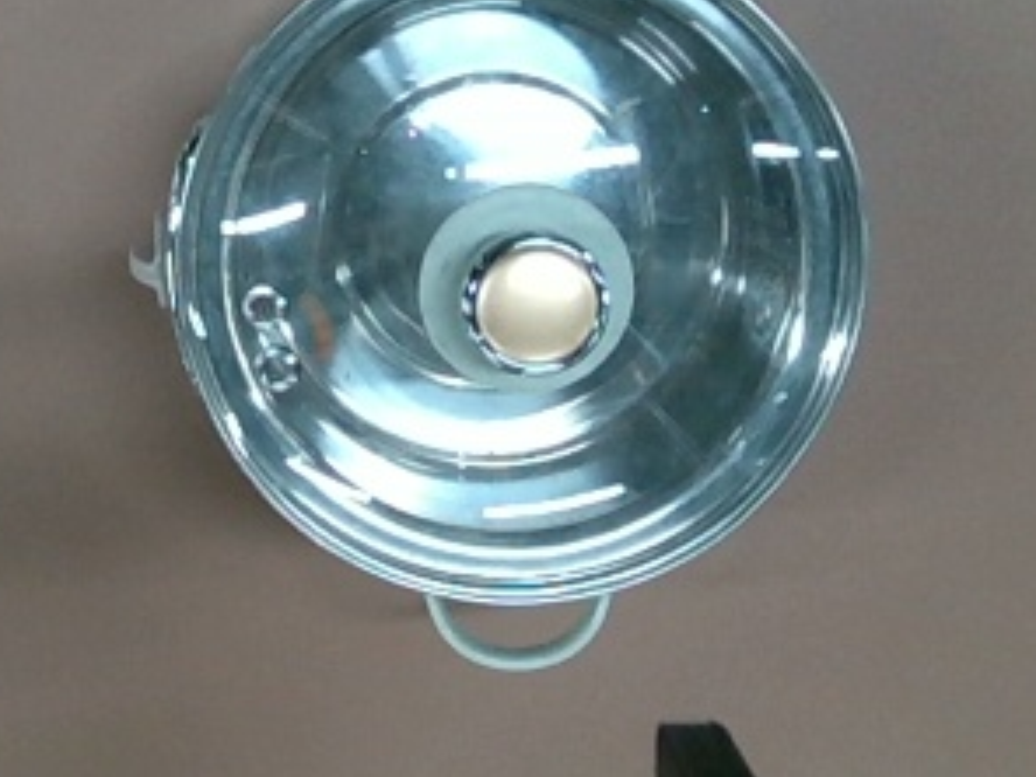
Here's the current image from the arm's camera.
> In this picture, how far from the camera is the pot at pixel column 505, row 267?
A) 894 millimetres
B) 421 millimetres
B) 421 millimetres
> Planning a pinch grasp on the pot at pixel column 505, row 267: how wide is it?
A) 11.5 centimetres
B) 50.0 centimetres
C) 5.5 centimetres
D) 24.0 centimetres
D) 24.0 centimetres
